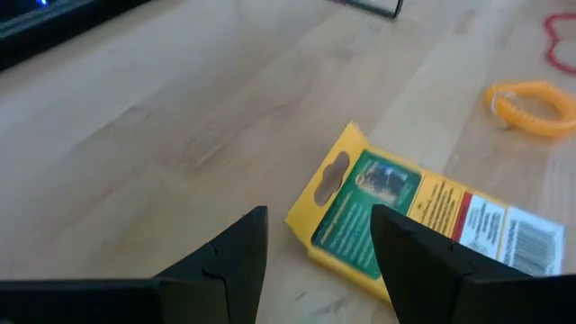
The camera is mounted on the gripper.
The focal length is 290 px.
(1) How far ahead, along the approach direction, is the box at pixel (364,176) from the gripper fingers?
Options: 4 centimeters | 2 centimeters | 7 centimeters | 13 centimeters
Solution: 4 centimeters
(2) lateral delta fingertips to the box
Options: 3 centimeters right | 3 centimeters left
Solution: 3 centimeters right
